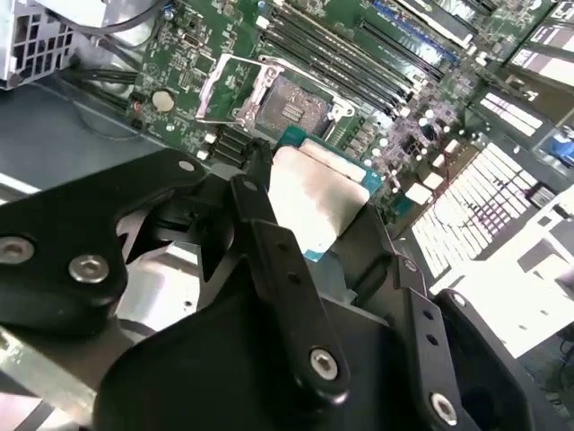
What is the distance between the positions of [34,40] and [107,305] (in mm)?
301

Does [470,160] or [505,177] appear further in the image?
[470,160]

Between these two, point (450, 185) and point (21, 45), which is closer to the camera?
point (21, 45)

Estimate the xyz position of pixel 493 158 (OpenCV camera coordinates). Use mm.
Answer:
(181, -47, 307)

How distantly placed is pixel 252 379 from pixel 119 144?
1.028 ft

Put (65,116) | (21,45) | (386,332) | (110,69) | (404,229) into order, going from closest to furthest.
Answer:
(386,332) → (21,45) → (65,116) → (110,69) → (404,229)

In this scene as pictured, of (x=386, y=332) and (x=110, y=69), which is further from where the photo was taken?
(x=110, y=69)

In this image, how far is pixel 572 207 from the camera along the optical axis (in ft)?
0.73

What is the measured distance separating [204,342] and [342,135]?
0.32 metres

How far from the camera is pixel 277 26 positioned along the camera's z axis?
0.30 m

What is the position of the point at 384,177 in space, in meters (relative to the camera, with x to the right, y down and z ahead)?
(0.106, -0.038, 0.382)

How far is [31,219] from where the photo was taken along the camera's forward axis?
6.7 centimetres

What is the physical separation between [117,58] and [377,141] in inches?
10.42

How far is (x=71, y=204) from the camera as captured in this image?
0.07 meters

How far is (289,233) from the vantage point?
0.10m

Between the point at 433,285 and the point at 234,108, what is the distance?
0.24m

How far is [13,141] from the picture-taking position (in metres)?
0.26

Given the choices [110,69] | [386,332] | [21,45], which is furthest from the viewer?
[110,69]

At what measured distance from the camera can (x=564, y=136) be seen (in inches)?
9.30

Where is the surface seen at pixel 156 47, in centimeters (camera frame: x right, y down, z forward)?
(-11.6, -14.8, 31.5)

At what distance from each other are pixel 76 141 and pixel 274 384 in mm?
306

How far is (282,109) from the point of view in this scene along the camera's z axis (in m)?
0.34

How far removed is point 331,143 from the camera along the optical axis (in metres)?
0.36
